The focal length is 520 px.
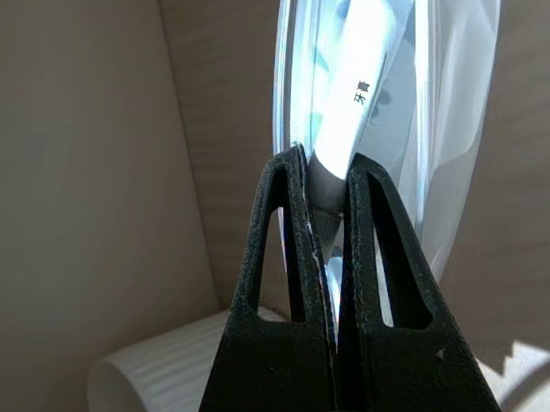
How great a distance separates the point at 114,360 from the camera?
24.9 cm

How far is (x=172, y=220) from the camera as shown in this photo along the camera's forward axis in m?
0.337

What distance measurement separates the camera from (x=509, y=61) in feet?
0.618

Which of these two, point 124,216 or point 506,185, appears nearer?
point 506,185

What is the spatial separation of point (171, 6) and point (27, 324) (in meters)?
0.209

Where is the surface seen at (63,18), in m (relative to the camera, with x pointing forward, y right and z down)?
(0.297, -0.123, -0.109)

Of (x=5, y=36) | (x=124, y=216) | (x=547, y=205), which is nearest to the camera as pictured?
(x=547, y=205)

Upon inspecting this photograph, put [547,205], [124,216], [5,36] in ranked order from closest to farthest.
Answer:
[547,205] < [5,36] < [124,216]

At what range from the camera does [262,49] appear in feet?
0.923

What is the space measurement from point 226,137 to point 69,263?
0.380 feet

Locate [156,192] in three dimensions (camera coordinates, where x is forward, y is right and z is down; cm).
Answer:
(33.1, -7.5, -0.8)

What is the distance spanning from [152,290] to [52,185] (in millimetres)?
88

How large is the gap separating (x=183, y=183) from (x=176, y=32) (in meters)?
0.099

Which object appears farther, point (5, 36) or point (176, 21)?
point (176, 21)

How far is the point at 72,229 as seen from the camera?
0.295 m

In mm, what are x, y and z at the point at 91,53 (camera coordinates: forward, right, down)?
(307, -110, -91)

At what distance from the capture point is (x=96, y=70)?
30.9 centimetres

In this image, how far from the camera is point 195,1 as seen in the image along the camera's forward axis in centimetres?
31.3

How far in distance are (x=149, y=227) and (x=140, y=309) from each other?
0.051 meters

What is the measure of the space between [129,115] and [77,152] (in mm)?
41

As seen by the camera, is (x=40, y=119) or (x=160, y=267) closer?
(x=40, y=119)

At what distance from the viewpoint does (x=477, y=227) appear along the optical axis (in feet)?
0.687

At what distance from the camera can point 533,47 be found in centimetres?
18.1
